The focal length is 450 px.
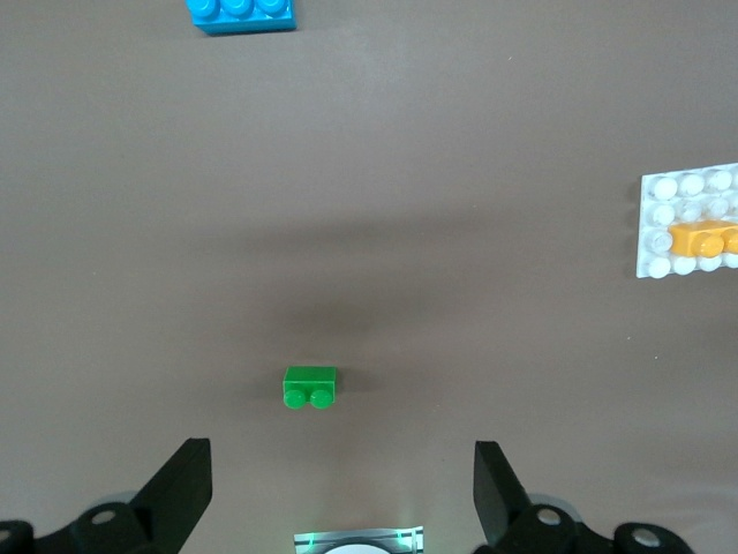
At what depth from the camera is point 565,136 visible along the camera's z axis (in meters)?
0.505

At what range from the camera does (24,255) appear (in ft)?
1.697

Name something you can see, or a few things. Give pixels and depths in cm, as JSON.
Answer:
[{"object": "block", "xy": [705, 241], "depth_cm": 50.8}]

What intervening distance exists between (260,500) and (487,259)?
47.1 cm

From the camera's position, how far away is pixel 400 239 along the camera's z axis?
533 millimetres

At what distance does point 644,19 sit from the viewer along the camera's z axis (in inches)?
18.51

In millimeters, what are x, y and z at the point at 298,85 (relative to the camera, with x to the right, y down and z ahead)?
(-80, -209, 475)

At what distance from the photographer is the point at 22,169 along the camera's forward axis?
487 mm

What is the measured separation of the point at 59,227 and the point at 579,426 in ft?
2.352

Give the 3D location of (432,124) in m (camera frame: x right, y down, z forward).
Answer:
(0.067, -0.175, 0.493)

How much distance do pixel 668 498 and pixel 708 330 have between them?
11.05 inches

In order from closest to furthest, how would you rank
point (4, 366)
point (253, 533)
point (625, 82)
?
point (625, 82)
point (4, 366)
point (253, 533)

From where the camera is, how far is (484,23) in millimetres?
464

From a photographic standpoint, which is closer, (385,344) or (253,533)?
(385,344)

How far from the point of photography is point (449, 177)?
51.3 centimetres

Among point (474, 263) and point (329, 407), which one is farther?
point (329, 407)

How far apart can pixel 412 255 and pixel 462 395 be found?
0.689ft

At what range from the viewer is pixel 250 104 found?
18.82 inches
